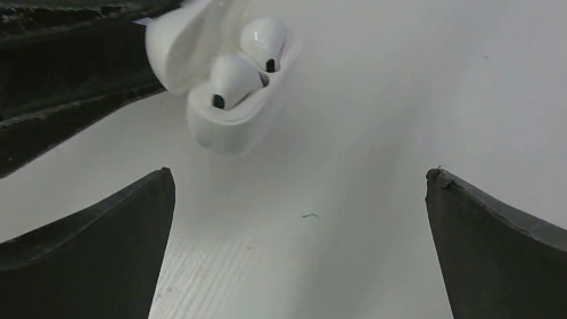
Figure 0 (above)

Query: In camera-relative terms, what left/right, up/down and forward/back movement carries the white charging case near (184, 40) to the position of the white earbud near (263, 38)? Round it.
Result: 0.02 m to the right; 0.00 m up; 0.02 m forward.
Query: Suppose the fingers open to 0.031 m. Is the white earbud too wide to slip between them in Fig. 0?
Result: Nope.
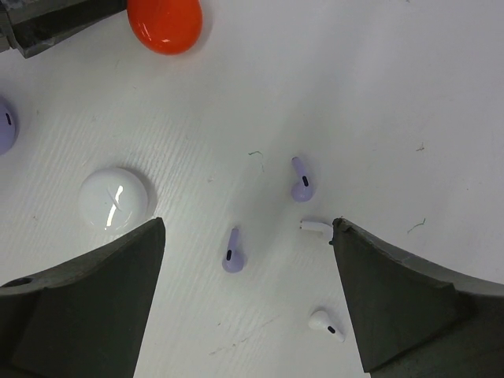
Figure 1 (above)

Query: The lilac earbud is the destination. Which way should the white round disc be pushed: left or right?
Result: Right.
